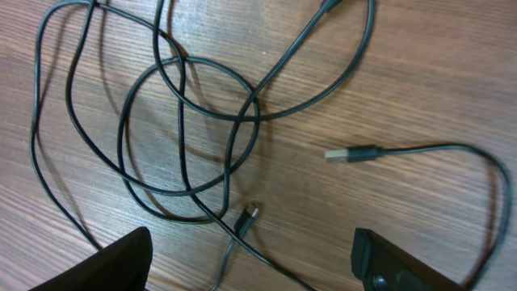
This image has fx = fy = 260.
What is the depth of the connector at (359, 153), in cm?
15.3
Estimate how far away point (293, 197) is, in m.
0.176
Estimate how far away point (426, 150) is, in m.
0.150
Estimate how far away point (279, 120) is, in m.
0.169
